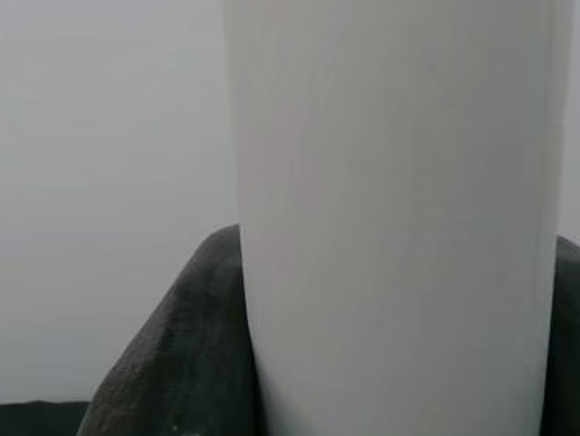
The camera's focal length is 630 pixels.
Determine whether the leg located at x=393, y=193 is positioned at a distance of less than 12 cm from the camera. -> Yep
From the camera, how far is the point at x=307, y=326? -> Around 6.1 cm
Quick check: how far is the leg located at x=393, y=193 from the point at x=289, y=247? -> Around 1.1 cm
